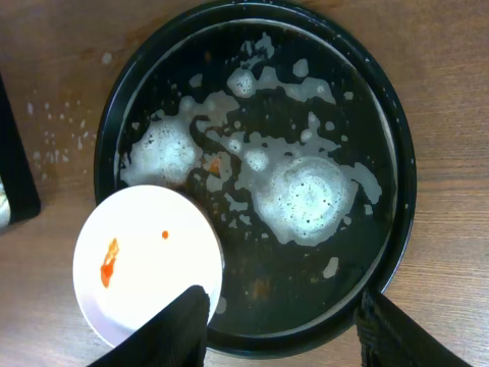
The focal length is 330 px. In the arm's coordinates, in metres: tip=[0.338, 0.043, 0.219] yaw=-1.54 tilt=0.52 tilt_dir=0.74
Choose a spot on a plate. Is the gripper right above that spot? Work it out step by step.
Plate: pixel (147, 259)
Going straight down, the gripper lands at: (367, 212)
Offset right in the image ~ -0.250 m
Offset up in the image ~ -0.068 m
Image right, in the arm's axes = (cos(yaw), sin(yaw)) = (cos(-1.54), sin(-1.54)) = (0.031, -1.000)
Image up, in the arm's axes = (-sin(yaw), cos(yaw)) = (1.000, 0.031)
Move = offset right * image right + offset up * image up = -0.250 * (0.031, -1.000) + (-0.068) * (1.000, 0.031) = (-0.076, 0.248) m
New position = tip + move = (0.338, 0.043) + (-0.076, 0.248) = (0.262, 0.291) m
Length of the move = sqrt((-0.076)**2 + 0.248**2) = 0.259 m
Lined up (within 0.02 m)? 0.259 >= 0.02, so no
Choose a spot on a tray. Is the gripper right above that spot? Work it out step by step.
Tray: pixel (391, 134)
Going straight down, the gripper lands at: (367, 212)
Offset right in the image ~ 0.020 m
Offset up in the image ~ 0.071 m
Image right, in the arm's axes = (cos(yaw), sin(yaw)) = (cos(-1.54), sin(-1.54)) = (0.031, -1.000)
Image up, in the arm's axes = (-sin(yaw), cos(yaw)) = (1.000, 0.031)
Move = offset right * image right + offset up * image up = 0.020 * (0.031, -1.000) + 0.071 * (1.000, 0.031) = (0.072, -0.018) m
New position = tip + move = (0.338, 0.043) + (0.072, -0.018) = (0.410, 0.025) m
Length of the move = sqrt(0.072**2 + (-0.018)**2) = 0.074 m
Lined up (within 0.02 m)? 0.074 >= 0.02, so no
